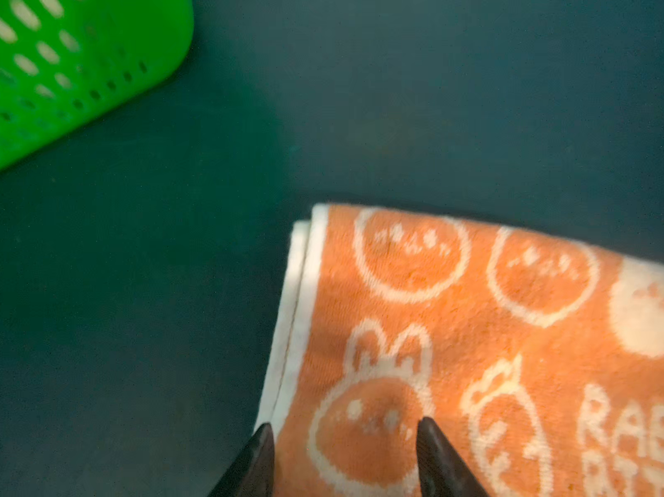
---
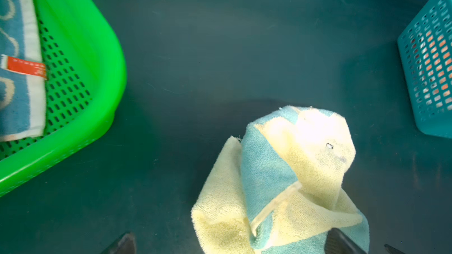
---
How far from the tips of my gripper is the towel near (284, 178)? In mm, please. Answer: Roughly 110 millimeters.
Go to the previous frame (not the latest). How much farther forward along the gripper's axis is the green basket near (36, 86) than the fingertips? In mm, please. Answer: I'd say 51 millimeters.
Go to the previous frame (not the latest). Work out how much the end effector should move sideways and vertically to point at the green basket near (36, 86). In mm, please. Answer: Approximately 104 millimeters left and 96 millimeters up.
